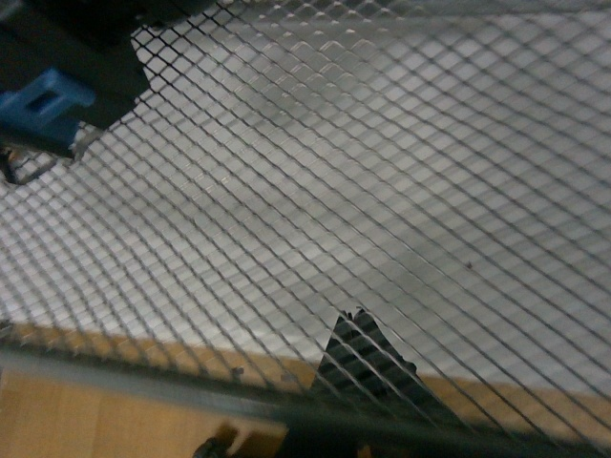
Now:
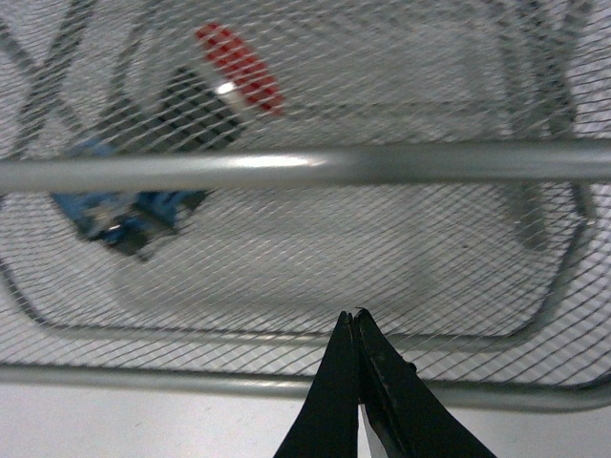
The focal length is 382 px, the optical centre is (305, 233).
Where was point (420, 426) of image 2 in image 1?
on the gripper
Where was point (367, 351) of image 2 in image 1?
on the gripper
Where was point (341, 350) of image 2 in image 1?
on the gripper
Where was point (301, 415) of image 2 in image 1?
on the gripper
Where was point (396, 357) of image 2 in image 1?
on the gripper
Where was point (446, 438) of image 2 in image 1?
on the gripper
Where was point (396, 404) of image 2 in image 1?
on the gripper
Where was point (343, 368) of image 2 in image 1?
on the gripper
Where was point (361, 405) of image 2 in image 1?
on the gripper
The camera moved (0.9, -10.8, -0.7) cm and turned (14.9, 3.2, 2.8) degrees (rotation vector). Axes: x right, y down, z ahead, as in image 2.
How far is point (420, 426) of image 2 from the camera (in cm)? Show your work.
Same point in image 1: it moves with the camera, so can't triangulate
Depth ≈ 6.3 cm
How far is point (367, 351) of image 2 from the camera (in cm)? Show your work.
Same point in image 1: it moves with the camera, so can't triangulate
Depth ≈ 8.2 cm
